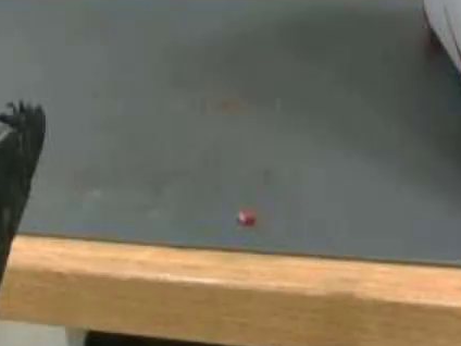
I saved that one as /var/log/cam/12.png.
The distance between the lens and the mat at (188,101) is 13.9 inches.
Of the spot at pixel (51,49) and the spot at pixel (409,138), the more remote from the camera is the spot at pixel (51,49).
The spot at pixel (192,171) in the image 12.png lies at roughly 11.3 inches from the camera.
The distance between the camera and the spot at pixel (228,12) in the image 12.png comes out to 20.4 inches.
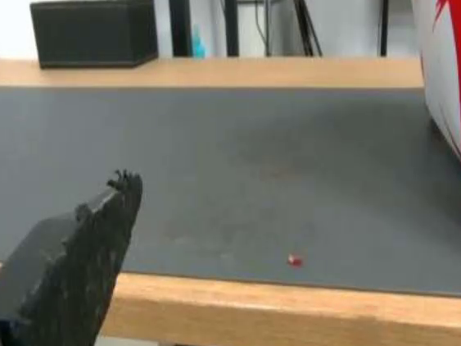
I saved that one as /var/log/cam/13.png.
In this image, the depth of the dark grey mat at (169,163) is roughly 15.2 inches.
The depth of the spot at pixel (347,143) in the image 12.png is 12.1 inches.
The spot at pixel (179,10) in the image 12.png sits 20.6 inches from the camera.
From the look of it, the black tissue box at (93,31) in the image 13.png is 31.4 inches from the camera.
